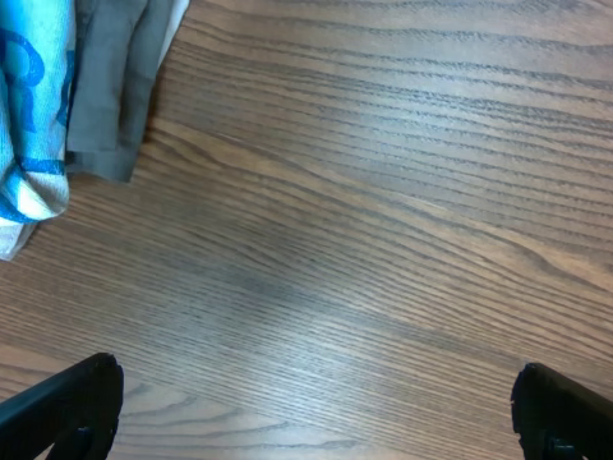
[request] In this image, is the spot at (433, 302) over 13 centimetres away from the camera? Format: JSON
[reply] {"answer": true}
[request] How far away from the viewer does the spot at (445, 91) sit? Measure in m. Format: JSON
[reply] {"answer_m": 0.213}
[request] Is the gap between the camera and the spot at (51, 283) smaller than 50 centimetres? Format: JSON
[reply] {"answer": true}
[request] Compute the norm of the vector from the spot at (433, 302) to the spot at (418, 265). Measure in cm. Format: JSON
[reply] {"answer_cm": 2.6}
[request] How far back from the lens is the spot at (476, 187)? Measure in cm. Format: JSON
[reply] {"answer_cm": 22.6}
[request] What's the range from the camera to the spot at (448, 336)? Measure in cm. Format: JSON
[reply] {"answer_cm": 25.1}
